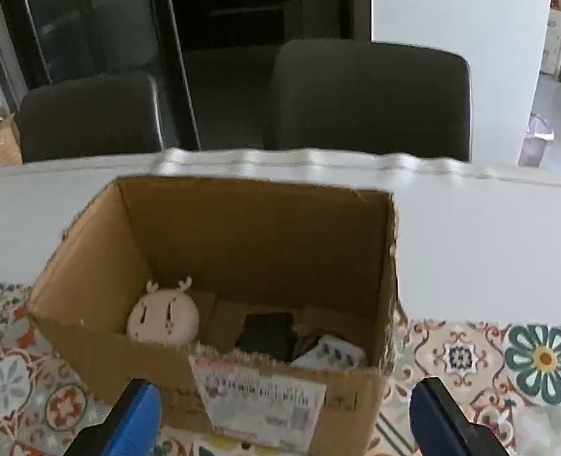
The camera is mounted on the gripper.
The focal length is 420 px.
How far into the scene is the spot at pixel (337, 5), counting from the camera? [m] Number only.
1.413
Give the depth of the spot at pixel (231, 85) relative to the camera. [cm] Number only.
279.8
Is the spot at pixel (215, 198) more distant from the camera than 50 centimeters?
No
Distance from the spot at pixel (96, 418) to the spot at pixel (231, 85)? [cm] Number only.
273.3
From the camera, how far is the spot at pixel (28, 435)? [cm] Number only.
32.2
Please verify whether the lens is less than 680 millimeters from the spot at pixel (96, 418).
Yes
